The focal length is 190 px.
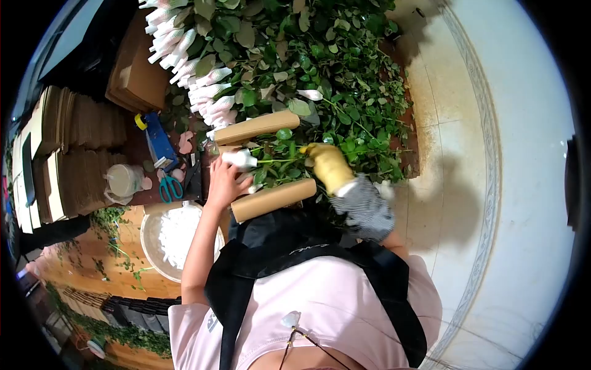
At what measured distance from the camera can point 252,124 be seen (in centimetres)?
44.0

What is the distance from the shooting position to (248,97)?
40.9 centimetres

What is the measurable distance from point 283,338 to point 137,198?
62.6 centimetres

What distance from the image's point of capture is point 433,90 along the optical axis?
0.712m

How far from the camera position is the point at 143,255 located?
1.194 meters

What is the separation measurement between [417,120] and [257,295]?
1115 millimetres

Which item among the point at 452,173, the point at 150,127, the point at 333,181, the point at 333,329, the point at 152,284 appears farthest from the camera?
the point at 152,284

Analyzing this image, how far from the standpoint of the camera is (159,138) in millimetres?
493

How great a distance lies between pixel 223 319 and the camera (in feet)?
0.570

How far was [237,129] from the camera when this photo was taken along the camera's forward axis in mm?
429

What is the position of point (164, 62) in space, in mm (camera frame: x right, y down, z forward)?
(-284, -269, 286)

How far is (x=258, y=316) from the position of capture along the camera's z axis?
0.635ft

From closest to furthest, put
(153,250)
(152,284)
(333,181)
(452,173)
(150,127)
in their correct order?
(333,181) < (150,127) < (452,173) < (153,250) < (152,284)

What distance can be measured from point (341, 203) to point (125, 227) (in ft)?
5.651

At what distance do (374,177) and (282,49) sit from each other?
1.718 ft

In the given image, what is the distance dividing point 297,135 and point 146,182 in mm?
525

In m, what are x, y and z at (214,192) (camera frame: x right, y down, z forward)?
(-0.191, 0.021, 0.437)

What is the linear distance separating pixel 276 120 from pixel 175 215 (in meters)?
1.034

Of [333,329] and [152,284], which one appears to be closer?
[333,329]

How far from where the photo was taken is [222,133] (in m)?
0.421

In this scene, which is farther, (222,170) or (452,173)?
(452,173)

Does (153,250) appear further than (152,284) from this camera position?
No

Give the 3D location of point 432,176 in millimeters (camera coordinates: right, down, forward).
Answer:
(760, -37, 814)
